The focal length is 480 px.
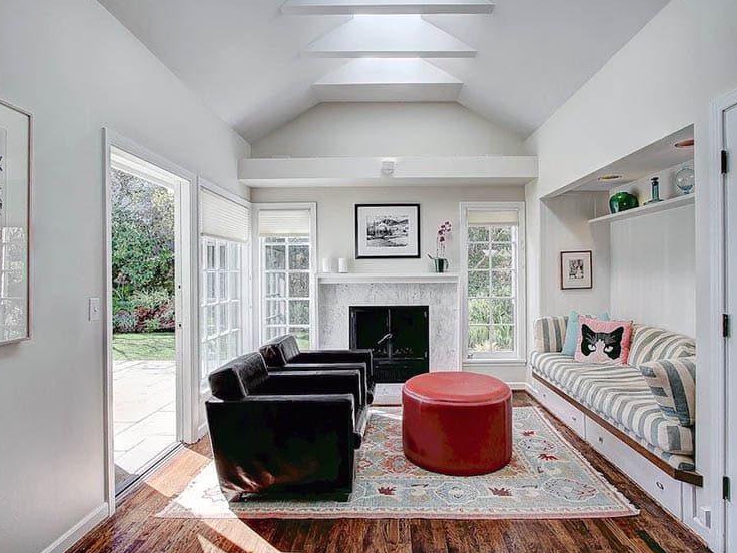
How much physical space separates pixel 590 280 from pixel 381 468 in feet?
9.75

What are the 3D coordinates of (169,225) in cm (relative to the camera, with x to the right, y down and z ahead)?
(-322, -82, 781)

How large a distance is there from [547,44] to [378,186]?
2325mm

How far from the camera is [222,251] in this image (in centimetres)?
457

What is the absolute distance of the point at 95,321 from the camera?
2540 mm

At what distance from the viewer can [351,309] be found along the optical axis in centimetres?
526

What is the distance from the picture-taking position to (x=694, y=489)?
2.29m

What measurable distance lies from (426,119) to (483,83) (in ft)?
2.89

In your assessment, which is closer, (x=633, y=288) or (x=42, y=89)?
(x=42, y=89)

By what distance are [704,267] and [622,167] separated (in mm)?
1460

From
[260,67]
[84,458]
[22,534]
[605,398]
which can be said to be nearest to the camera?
[22,534]

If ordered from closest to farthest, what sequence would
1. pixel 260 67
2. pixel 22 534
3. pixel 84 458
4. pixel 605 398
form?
1. pixel 22 534
2. pixel 84 458
3. pixel 605 398
4. pixel 260 67

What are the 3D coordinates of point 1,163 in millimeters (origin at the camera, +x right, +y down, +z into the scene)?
(-1435, -441, 1905)

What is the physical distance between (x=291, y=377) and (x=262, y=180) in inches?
94.2

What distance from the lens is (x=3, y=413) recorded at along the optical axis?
1930 millimetres

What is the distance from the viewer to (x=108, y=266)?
2.62m

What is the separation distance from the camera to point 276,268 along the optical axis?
5434 millimetres

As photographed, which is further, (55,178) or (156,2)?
(156,2)

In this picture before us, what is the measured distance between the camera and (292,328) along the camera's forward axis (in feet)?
17.7

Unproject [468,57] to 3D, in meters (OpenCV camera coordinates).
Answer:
(0.81, -1.77, 3.83)

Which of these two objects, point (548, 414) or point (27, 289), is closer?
point (27, 289)

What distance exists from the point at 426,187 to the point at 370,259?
101cm

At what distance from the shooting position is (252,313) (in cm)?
529
